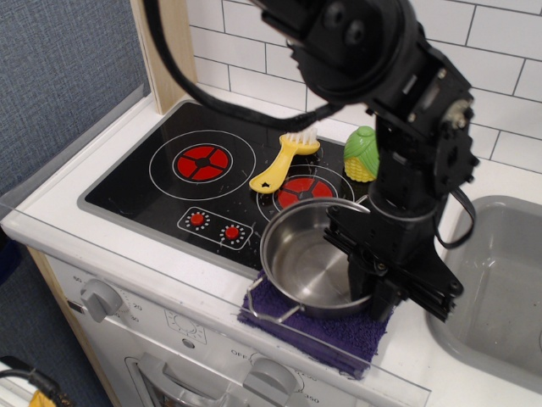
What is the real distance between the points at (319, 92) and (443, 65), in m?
0.060
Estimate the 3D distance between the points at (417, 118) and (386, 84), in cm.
4.7
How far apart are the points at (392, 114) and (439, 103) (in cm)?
2.6
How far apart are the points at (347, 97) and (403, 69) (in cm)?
2.3
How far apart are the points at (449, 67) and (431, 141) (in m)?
0.040
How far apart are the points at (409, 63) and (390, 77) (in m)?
0.009
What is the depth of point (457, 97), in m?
0.237
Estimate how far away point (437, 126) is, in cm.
24.1
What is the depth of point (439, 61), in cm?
21.8
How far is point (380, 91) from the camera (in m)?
0.189
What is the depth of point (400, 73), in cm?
18.6
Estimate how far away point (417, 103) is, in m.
0.225
